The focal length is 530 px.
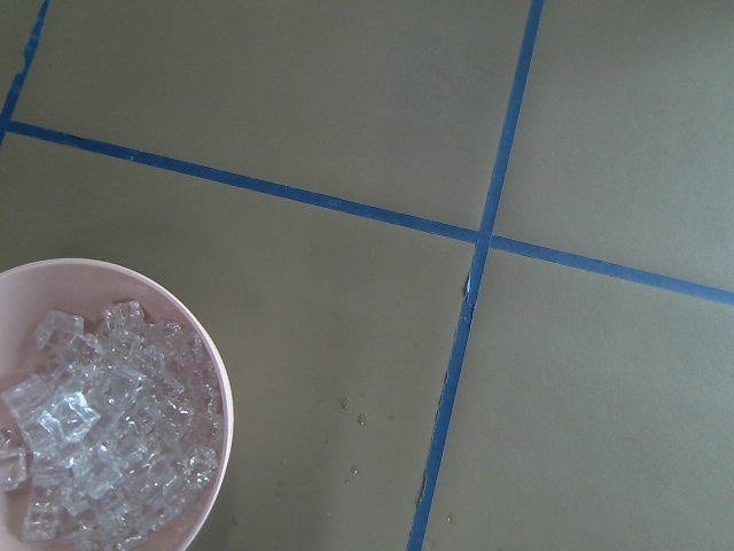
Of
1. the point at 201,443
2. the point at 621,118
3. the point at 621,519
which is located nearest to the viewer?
the point at 201,443

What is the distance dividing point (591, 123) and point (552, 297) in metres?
0.147

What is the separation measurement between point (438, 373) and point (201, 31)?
34.1 cm

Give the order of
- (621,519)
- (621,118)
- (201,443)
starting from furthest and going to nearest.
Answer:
1. (621,118)
2. (621,519)
3. (201,443)

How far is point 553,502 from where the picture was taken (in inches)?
15.32

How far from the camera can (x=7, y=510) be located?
351mm

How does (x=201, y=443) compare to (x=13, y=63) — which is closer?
(x=201, y=443)

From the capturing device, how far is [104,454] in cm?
35.2

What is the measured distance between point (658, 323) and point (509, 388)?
126 mm

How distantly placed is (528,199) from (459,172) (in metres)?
0.058

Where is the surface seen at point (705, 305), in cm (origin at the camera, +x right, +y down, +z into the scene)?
(26.0, 2.5, 40.8)

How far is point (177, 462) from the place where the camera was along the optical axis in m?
0.354

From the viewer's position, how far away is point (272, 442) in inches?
15.60

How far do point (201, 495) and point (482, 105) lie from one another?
1.170ft

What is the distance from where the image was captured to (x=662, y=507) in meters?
0.388

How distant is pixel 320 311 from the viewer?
1.344 ft

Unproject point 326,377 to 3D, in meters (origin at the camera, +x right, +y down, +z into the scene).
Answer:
(-0.032, 0.078, 0.403)

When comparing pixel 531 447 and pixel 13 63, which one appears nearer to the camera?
pixel 531 447

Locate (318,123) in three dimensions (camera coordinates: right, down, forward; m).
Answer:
(-0.041, -0.122, 0.431)

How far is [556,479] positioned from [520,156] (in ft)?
0.815

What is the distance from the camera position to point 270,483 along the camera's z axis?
39.2 cm

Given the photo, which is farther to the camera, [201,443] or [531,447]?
[531,447]

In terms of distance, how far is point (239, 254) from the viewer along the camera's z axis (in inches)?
16.40
